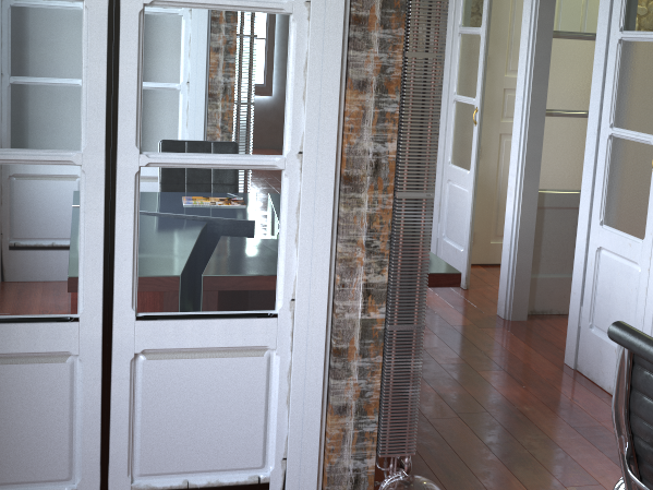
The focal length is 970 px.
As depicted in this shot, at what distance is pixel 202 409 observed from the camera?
2.82 meters

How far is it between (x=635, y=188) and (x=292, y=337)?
204cm

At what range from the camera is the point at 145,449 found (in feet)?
9.19

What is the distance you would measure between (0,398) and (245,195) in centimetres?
86

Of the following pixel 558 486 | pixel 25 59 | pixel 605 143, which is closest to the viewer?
pixel 25 59

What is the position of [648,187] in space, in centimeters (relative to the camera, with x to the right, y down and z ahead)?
(137, -25, 407)

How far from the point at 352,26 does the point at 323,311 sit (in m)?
0.82

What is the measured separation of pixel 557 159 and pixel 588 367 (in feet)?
4.43

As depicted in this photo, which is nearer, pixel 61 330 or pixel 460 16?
pixel 61 330

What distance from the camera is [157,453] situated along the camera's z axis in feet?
9.23

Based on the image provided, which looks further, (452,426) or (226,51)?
(452,426)

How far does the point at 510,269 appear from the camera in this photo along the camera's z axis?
538 centimetres

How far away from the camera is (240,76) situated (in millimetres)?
2630

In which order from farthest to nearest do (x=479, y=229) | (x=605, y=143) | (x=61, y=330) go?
(x=479, y=229)
(x=605, y=143)
(x=61, y=330)

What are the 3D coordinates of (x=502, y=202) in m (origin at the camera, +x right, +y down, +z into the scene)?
(1.21, -0.29, 6.63)

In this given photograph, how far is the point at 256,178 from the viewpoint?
2.71 meters

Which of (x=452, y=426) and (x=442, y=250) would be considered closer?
(x=452, y=426)

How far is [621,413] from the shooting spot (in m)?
1.87

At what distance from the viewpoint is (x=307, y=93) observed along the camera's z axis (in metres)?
2.66

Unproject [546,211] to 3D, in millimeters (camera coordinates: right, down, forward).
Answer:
(1252, -193, 5457)

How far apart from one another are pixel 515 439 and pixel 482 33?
2.79 m

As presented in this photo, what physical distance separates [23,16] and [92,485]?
130cm

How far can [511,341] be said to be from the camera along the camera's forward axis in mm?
5068
